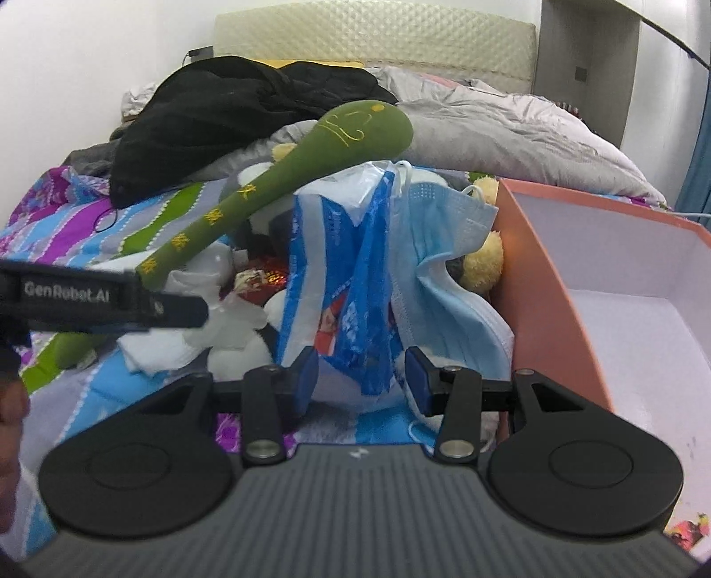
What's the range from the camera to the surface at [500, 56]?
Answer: roughly 140.4 cm
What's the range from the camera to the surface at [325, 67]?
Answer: roughly 79.2 cm
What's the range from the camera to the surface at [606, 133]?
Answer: roughly 134.7 cm
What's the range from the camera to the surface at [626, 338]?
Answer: roughly 26.2 cm
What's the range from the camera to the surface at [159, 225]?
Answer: roughly 41.1 cm
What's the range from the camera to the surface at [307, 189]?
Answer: roughly 19.5 cm
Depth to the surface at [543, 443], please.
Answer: roughly 5.2 cm
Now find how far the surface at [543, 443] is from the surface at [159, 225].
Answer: roughly 49.6 cm
